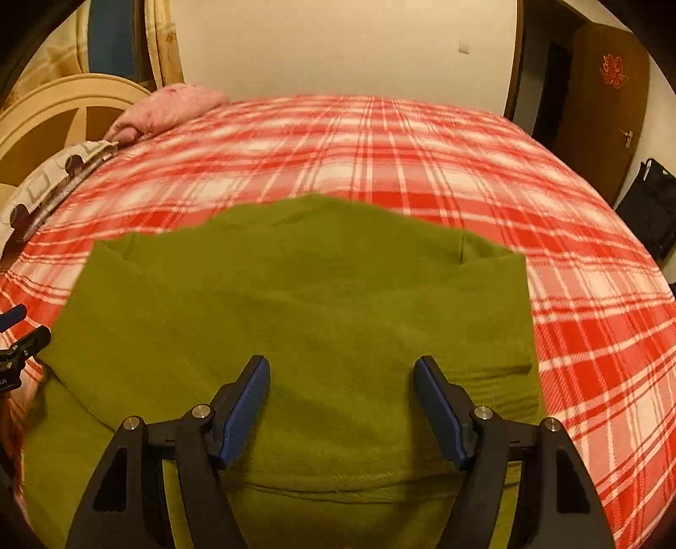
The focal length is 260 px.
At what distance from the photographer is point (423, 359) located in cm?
11.0

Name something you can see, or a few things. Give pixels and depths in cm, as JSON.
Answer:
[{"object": "green sweater", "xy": [296, 313], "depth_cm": 15.4}]

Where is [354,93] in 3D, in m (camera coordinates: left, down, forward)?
(-0.091, -1.390, 1.433)

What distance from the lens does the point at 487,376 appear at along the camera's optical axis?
0.119 m

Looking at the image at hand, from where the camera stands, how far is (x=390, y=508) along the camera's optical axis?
8.7 cm

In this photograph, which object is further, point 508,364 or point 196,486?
point 508,364

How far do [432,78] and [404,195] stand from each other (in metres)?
1.899

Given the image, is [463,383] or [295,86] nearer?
[463,383]

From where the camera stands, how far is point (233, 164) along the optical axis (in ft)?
1.144

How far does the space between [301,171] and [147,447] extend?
1.086 feet

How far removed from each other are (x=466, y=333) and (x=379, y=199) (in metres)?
0.168

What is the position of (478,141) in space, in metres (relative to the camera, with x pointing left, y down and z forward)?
(-0.321, -0.349, 0.468)

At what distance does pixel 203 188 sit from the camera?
0.987 feet

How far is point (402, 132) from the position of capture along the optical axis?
0.441m

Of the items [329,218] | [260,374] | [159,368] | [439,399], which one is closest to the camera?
[439,399]

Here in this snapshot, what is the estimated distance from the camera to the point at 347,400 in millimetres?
120

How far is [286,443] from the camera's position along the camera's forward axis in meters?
0.106

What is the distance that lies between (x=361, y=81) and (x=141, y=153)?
1544 mm
